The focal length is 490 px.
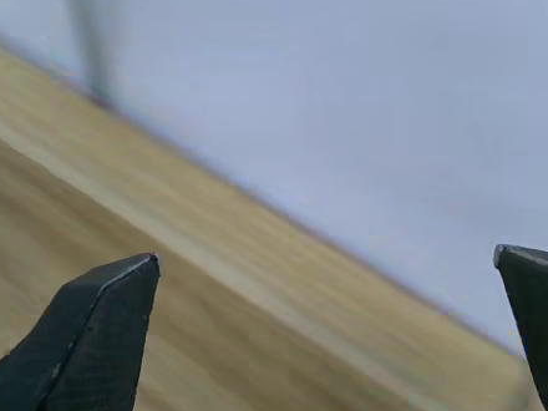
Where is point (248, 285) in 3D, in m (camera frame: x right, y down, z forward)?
(-0.013, 0.043, 0.253)

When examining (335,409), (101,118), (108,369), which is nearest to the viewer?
(108,369)

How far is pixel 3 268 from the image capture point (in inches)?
9.38

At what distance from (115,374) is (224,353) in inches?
6.10

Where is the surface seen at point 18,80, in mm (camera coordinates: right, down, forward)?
(-167, -81, 322)

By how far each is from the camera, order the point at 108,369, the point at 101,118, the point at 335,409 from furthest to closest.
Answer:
the point at 101,118
the point at 335,409
the point at 108,369

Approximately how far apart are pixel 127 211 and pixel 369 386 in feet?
0.515

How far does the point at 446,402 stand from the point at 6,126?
0.950 ft

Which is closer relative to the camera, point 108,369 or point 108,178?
point 108,369

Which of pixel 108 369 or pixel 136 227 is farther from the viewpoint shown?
pixel 136 227

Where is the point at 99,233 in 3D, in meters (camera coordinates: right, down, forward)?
(-0.092, 0.015, 0.258)

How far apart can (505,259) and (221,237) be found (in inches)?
7.43

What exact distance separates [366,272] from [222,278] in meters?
0.082

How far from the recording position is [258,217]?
0.936ft

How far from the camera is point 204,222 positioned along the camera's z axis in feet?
0.906

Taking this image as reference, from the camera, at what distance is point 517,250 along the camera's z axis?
0.314 feet

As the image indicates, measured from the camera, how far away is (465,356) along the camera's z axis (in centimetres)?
24.8

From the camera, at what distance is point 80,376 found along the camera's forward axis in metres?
0.066

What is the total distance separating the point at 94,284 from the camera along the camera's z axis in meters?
0.078

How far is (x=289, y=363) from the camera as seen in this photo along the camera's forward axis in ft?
0.751

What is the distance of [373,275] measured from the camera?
0.897ft

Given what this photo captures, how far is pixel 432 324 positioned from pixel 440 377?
3.1 centimetres

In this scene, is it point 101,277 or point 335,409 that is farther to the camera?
point 335,409
